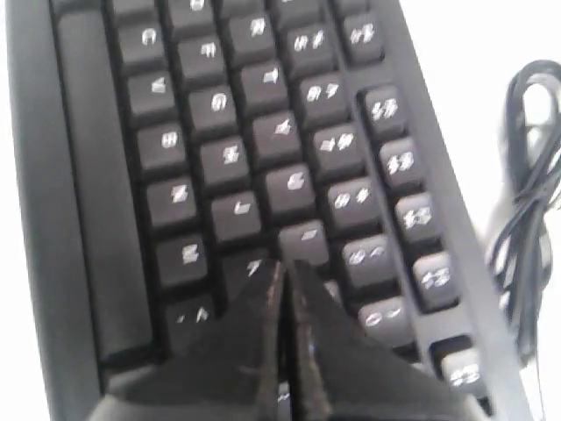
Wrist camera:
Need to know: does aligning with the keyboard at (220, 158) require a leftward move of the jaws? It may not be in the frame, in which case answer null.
yes
